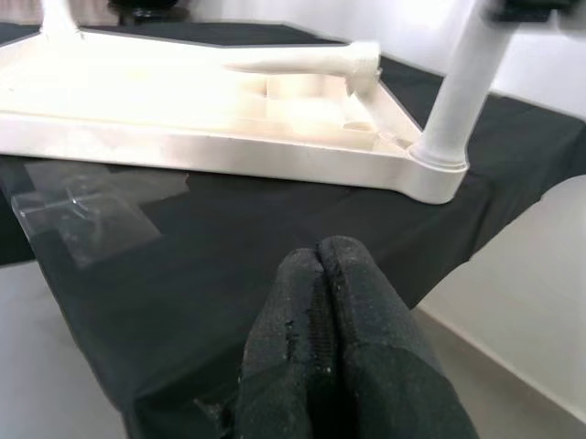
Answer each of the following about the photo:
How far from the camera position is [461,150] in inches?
12.37

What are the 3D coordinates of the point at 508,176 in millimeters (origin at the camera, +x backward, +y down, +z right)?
(-403, -45, 230)

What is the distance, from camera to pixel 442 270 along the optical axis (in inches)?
14.06

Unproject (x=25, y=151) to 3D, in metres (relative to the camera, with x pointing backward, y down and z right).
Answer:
(-0.304, -0.055, -0.222)

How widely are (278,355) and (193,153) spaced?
0.894 feet

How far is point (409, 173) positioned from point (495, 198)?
12.4cm

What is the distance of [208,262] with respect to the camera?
0.768 feet

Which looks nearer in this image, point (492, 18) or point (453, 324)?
point (492, 18)

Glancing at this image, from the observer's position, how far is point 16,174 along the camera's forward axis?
11.33 inches

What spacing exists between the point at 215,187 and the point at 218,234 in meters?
0.06

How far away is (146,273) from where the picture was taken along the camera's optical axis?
0.721ft

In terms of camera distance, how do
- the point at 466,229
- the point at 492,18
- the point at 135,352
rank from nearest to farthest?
1. the point at 135,352
2. the point at 492,18
3. the point at 466,229

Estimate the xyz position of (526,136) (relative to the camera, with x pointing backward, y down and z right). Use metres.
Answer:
(-0.514, -0.114, 0.318)

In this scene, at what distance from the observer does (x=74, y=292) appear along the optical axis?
0.685 feet

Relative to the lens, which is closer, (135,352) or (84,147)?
(135,352)

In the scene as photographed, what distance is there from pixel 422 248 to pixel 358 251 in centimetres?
23.9

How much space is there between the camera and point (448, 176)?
0.32 meters

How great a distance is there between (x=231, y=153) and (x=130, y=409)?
20.1 cm

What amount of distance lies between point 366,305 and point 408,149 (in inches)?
11.74

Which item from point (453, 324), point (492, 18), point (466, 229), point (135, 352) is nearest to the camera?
point (135, 352)

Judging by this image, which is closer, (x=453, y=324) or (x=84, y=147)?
(x=84, y=147)

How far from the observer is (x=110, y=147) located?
1.000 ft

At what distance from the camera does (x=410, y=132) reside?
381mm
